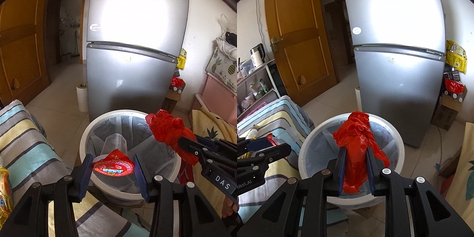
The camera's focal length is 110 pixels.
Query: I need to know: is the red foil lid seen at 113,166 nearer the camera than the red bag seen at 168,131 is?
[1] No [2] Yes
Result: 2
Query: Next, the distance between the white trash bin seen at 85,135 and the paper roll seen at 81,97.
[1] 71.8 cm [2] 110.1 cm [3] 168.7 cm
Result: 1
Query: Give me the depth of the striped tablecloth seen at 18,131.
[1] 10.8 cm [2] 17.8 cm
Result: 2
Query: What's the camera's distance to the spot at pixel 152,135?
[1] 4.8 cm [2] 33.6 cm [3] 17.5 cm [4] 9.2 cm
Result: 2
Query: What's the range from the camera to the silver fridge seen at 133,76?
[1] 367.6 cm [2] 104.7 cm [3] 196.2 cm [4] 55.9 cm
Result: 4
